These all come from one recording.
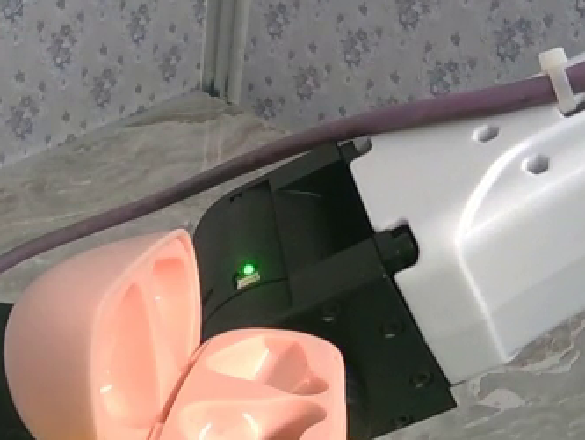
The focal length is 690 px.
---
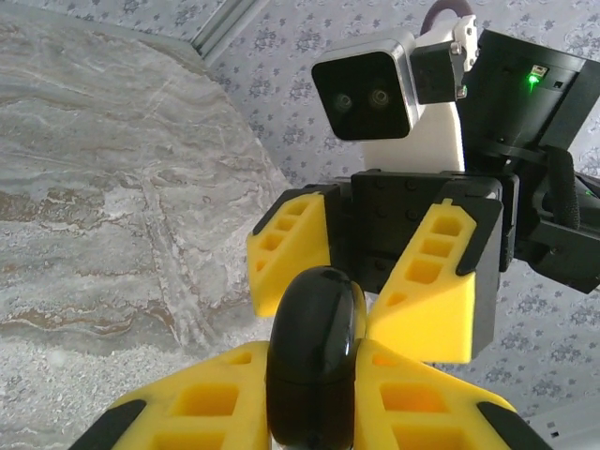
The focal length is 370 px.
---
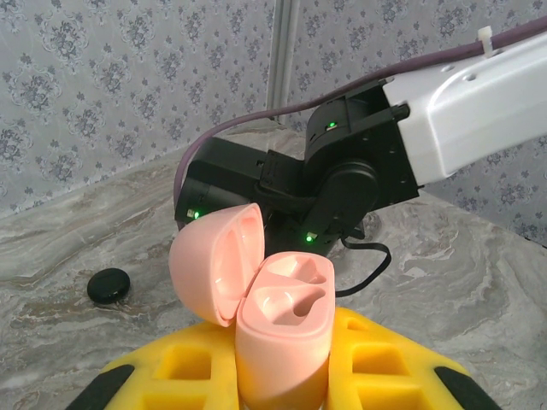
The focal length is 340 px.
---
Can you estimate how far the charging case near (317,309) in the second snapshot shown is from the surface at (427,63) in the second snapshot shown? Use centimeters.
11
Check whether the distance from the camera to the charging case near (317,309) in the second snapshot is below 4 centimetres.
No.
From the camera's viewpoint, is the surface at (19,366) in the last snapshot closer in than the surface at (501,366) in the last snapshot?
Yes.
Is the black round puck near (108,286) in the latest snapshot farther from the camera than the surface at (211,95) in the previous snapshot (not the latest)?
No.
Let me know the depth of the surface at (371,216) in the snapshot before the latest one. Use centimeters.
18
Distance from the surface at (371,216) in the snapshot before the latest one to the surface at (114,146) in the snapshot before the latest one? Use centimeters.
34
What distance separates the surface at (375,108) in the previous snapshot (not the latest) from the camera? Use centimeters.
15
